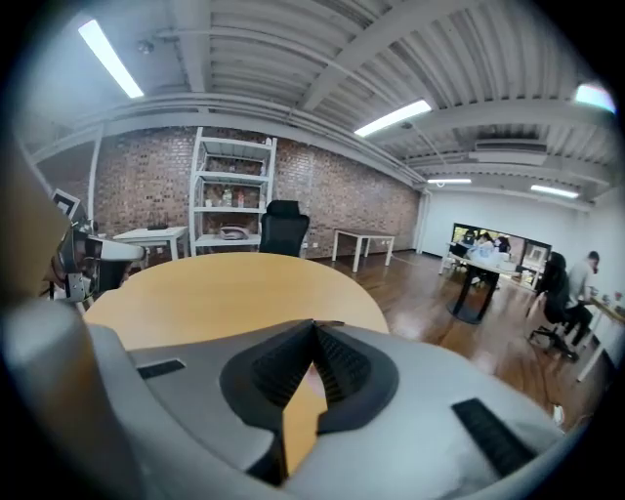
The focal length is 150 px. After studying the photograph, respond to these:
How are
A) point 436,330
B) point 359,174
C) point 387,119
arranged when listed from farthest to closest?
point 359,174
point 387,119
point 436,330

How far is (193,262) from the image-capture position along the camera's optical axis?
63.5cm

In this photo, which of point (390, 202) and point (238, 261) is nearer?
point (238, 261)

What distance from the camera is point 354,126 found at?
2.338m

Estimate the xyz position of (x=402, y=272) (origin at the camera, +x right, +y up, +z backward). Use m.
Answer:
(1.825, -0.482, -2.669)

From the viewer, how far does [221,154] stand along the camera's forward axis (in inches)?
69.53

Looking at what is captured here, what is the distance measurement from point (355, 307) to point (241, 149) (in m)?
2.165

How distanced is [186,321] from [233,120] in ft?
9.125

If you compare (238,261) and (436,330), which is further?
(436,330)

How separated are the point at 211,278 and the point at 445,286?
128.76 inches

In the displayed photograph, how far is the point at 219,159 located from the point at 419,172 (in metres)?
5.105

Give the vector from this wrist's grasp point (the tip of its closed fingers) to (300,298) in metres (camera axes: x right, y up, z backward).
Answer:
(-0.028, -0.105, -0.353)

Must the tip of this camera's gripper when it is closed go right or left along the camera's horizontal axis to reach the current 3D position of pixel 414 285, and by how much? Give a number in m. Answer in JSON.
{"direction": "right", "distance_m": 1.718}

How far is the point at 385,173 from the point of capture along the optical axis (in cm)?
334.4

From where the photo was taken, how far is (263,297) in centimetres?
45.5

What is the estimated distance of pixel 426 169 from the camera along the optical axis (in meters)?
3.465

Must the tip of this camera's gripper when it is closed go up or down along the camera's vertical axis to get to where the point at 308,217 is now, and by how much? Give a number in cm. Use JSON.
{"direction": "up", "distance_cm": 33.6}

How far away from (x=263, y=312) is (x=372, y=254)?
385.4cm

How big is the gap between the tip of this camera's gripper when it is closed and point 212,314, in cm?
38.0

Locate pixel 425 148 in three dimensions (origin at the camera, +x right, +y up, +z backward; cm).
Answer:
(259.7, 228.1, -250.1)

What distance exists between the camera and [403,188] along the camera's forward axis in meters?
3.899

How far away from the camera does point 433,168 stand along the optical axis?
3263 mm

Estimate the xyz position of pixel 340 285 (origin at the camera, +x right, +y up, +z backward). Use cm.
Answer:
(10.8, -13.7, -53.6)

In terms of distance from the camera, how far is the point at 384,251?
4009 mm

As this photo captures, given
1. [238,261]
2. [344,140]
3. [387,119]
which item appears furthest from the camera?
[344,140]

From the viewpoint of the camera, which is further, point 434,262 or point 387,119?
point 434,262

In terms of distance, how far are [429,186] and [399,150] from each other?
5.414ft
